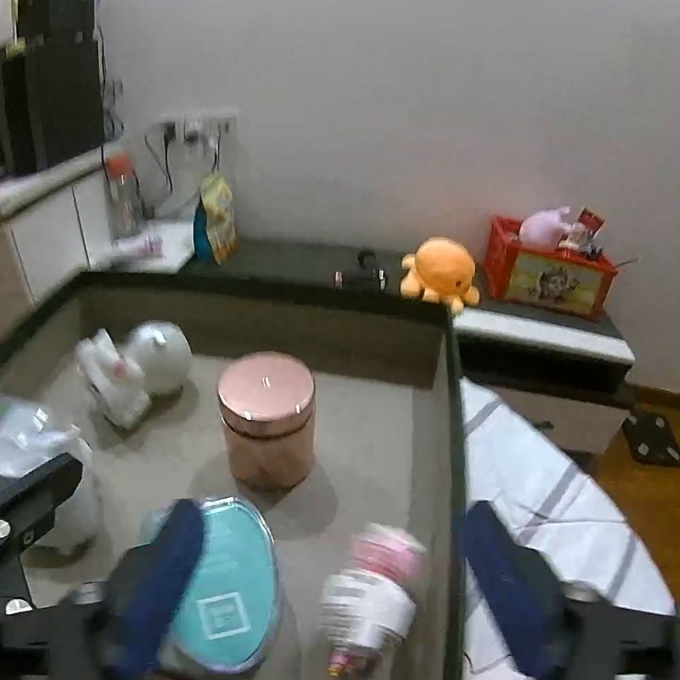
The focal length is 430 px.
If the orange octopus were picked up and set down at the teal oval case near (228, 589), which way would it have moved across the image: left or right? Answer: left
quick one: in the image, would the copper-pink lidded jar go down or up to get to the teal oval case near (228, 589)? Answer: down
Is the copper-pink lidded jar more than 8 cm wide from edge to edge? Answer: no
